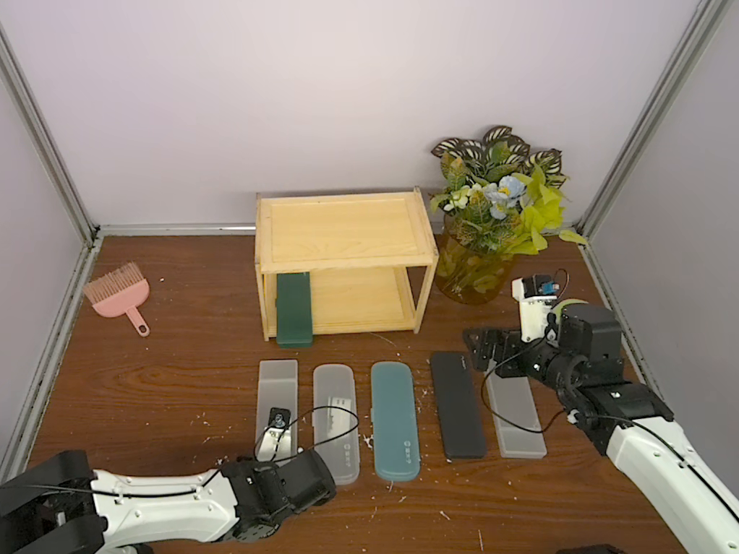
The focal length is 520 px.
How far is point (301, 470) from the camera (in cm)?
66.6
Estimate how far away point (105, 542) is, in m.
0.438
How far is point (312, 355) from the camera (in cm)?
101.8
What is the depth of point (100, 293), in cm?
111.4
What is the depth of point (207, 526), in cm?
56.3
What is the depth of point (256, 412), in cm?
91.7
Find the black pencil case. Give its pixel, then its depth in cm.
(463, 420), 92.5 cm
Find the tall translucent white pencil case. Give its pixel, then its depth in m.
(520, 425), 0.702 m
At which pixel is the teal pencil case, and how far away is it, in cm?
(398, 451), 88.0 cm
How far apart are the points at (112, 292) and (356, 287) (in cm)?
51.9
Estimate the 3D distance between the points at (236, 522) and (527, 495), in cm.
52.1
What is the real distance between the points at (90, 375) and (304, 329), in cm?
41.8
